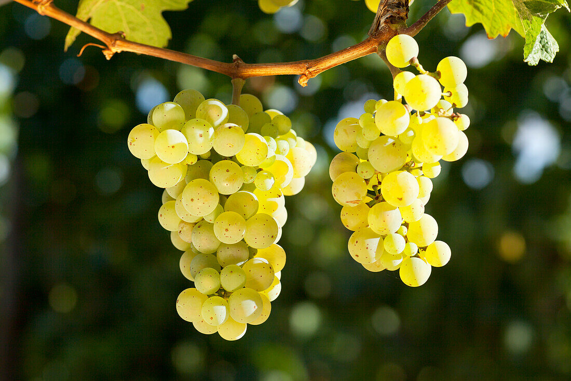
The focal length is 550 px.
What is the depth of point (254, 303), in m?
0.25
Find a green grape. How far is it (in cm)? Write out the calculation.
Position in the image: (399, 188)
Opposite edges: (381, 185), (418, 192)
Apparent size = sqrt((418 - 381)^2 + (192 - 185)^2) = 38 px
Physical size ≈ 1.6 cm
Distance = focal length * physical size / apparent size = 550 * 1.6 / 38 = 23.2 cm
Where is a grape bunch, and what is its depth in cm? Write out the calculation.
Position in the image: (399, 165)
Opposite edges: (377, 271), (415, 41)
Apparent size = sqrt((415 - 377)^2 + (271 - 41)^2) = 233 px
Physical size ≈ 10.1 cm
Distance = focal length * physical size / apparent size = 550 * 10.1 / 233 = 23.8 cm
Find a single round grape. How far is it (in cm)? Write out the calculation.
Position in the image: (387, 154)
Opposite edges: (368, 152), (406, 156)
Apparent size = sqrt((406 - 368)^2 + (156 - 152)^2) = 38 px
Physical size ≈ 1.6 cm
Distance = focal length * physical size / apparent size = 550 * 1.6 / 38 = 23.2 cm
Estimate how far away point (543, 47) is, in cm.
27.3
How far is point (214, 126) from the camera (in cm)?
25.5
